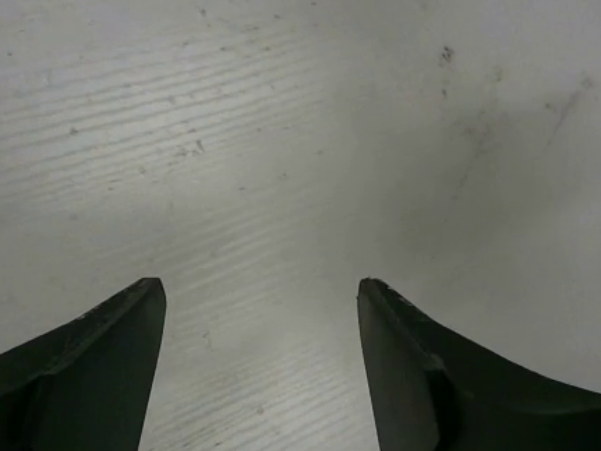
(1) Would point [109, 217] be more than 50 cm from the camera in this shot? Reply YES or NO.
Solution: NO
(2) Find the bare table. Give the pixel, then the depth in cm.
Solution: [258, 56], 21.3 cm
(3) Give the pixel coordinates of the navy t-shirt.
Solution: I can't tell, because I don't see any navy t-shirt.
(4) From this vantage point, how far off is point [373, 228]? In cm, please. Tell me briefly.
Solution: About 23.3 cm from the camera.
